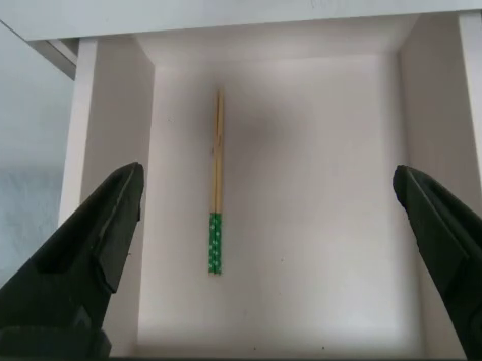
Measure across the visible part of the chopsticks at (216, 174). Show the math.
True size ~ 22.7 cm
Edge pixels: (214, 274), (218, 90)
Size in the image = sqrt((218 - 214)**2 + (274 - 90)**2) = 184 px
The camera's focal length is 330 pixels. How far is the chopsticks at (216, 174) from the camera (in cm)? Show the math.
Depth = focal length * true size / size in the image = 330 * 22.7 / 184 = 40.7 cm
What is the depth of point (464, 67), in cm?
27.0
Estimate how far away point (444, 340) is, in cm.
32.2
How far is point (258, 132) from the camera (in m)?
0.42
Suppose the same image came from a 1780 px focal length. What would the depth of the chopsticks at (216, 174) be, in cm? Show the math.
Depth = focal length * true size / size in the image = 1780 * 22.7 / 184 = 219.6 cm
